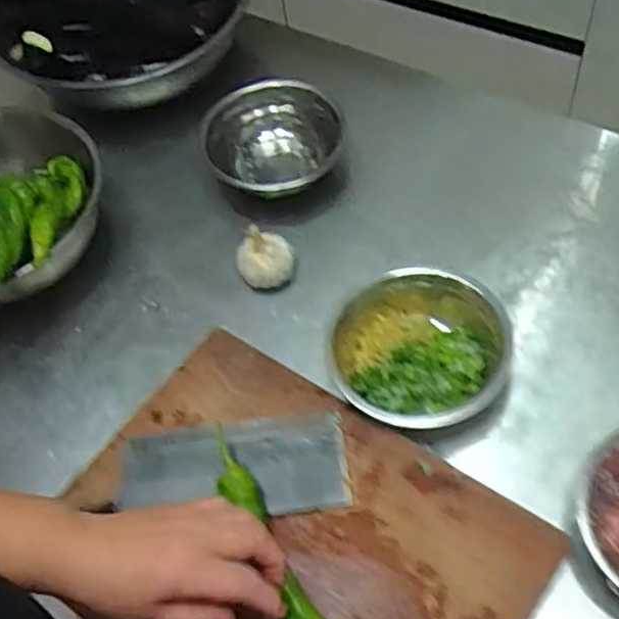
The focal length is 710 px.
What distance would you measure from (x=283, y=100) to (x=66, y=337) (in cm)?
37.7

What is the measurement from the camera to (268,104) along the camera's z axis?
88.9 cm

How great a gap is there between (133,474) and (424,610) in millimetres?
282

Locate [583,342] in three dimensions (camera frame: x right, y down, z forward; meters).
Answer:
(0.277, 0.033, 0.696)

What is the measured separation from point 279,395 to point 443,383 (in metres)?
0.156

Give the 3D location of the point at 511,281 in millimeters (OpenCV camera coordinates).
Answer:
(213, -29, 737)

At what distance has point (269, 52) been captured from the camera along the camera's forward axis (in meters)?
1.085

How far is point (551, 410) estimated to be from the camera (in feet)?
2.190

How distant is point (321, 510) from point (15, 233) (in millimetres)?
407

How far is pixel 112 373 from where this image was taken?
75.5 cm

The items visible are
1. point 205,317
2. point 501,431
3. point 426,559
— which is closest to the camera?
point 426,559

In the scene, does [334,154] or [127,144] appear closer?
[334,154]

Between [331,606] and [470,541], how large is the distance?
0.412 feet

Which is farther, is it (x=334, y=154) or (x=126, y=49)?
(x=126, y=49)

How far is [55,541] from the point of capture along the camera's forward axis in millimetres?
446

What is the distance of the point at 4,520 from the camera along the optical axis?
44.7cm

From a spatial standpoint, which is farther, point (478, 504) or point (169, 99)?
point (169, 99)

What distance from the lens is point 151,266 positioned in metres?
0.827

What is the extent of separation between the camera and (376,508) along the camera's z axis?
23.38 inches

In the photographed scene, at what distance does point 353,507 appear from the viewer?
596 millimetres

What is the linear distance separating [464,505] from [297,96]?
20.37 inches

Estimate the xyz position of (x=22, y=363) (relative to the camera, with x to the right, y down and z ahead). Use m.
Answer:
(-0.295, 0.058, 0.768)

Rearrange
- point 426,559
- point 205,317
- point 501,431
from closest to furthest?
1. point 426,559
2. point 501,431
3. point 205,317
